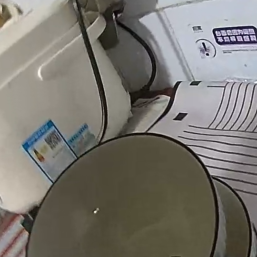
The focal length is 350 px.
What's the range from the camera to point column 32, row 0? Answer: 61.1 cm
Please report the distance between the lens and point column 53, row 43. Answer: 39.5 cm
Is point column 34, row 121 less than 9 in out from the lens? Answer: no
